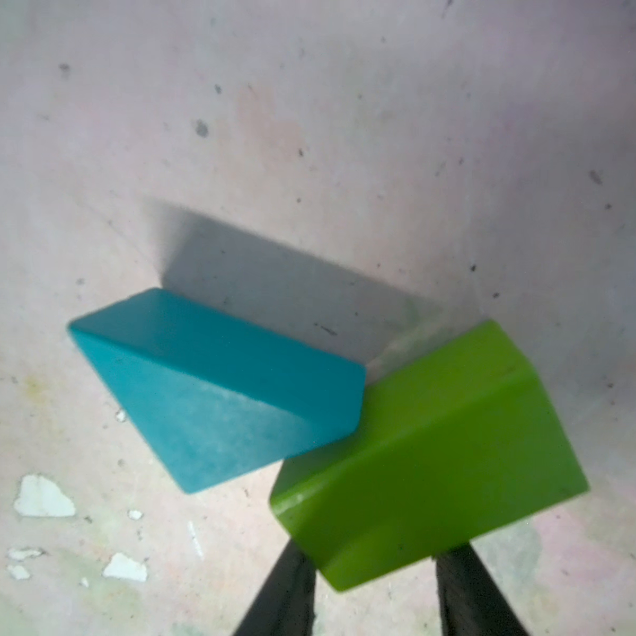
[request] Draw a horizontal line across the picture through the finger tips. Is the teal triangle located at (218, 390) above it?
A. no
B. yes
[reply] B.
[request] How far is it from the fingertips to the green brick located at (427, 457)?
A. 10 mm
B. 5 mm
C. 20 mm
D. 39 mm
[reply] D.
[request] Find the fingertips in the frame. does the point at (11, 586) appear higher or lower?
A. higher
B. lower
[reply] B.
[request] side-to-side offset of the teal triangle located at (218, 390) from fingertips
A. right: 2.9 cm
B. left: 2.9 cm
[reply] B.
